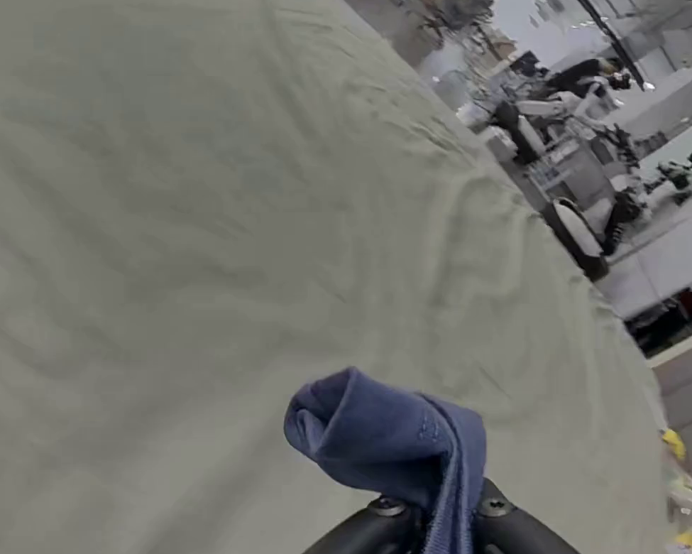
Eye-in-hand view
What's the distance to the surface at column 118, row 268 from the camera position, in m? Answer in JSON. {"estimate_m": 0.223}
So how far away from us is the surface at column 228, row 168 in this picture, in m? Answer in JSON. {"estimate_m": 0.327}
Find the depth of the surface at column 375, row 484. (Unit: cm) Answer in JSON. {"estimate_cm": 9.4}
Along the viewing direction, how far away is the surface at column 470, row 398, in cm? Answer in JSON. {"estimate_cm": 37.4}
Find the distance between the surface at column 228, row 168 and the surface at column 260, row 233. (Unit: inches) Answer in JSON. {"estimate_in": 2.6}
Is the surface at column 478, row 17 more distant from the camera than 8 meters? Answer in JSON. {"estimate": false}
